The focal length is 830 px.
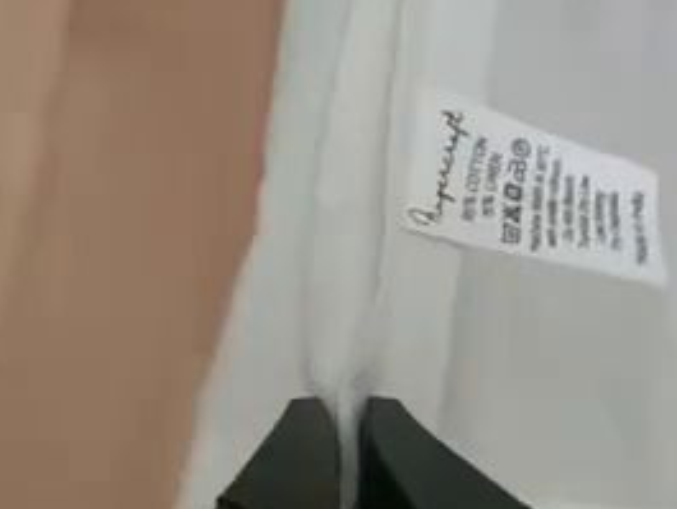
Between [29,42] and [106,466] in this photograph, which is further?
[29,42]

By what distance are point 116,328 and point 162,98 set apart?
0.196ft

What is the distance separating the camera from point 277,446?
0.087m

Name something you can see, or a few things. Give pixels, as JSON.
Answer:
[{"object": "care label", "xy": [535, 190]}]

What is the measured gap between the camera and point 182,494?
0.175m

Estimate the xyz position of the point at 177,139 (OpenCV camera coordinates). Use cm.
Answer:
(-4.0, -2.8, 20.3)

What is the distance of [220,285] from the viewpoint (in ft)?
0.622

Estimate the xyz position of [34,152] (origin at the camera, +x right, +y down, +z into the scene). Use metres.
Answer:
(-0.078, -0.026, 0.207)

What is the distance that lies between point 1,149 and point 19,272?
0.113 ft

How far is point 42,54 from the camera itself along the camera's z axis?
8.50 inches

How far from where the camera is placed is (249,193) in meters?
0.196

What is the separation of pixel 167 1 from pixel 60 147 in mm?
48

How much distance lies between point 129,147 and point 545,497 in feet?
0.428

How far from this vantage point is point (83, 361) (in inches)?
7.38

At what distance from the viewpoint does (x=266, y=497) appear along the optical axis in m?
0.075

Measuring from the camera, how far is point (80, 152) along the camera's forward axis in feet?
0.673
